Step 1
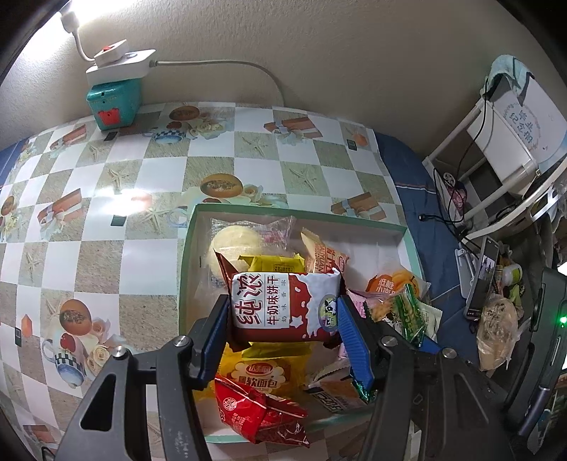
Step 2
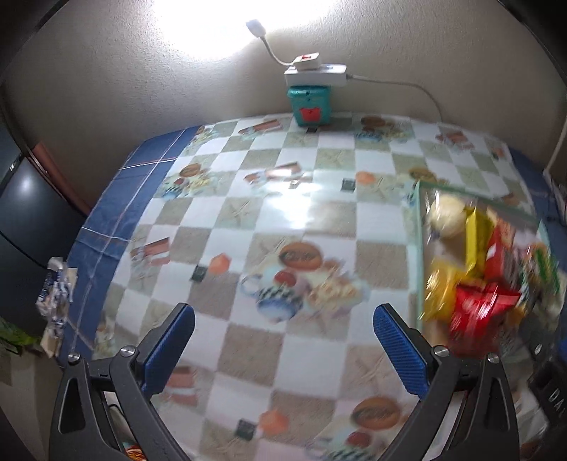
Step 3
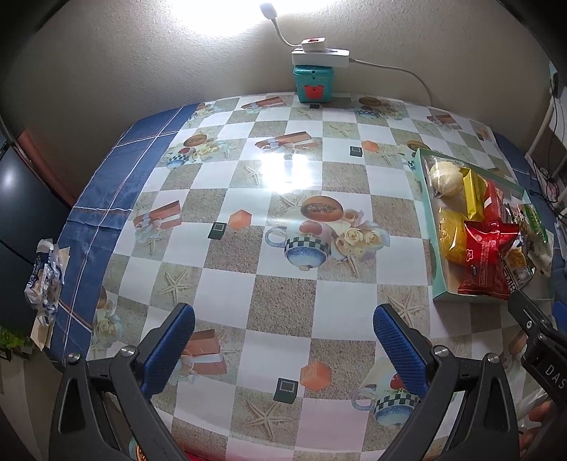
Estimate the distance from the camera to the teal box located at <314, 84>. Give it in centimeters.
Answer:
34.9cm
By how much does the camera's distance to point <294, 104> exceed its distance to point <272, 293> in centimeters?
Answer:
17.8cm
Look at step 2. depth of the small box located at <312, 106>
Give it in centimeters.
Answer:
35.0cm
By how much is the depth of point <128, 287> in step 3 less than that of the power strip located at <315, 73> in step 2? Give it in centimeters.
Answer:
5.4cm
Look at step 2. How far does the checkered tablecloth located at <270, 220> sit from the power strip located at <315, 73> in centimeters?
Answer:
28.0cm
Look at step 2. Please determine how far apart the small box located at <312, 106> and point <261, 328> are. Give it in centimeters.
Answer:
38.0cm
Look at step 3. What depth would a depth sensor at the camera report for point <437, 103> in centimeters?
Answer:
36.1cm
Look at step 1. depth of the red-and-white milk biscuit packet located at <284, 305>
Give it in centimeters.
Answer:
10.5cm
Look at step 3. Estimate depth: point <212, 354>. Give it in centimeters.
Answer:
19.4cm
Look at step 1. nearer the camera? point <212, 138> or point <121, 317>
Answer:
point <121, 317>
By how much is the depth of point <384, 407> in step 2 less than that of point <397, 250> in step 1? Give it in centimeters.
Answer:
14.4cm
